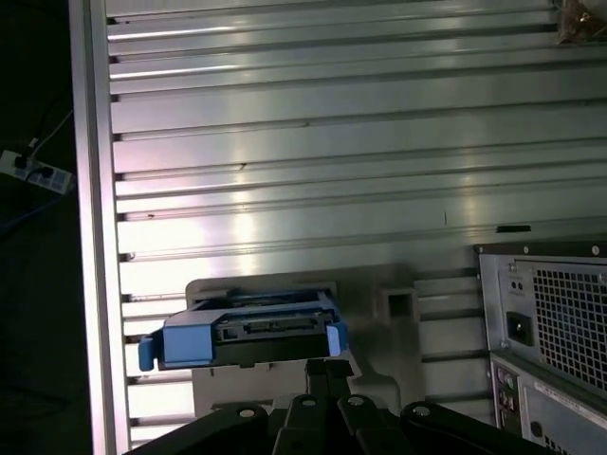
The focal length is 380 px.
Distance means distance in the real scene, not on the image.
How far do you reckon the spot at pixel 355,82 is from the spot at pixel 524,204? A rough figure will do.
8 inches
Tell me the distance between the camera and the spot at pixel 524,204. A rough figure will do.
15 inches
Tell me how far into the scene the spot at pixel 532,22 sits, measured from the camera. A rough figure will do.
15 inches
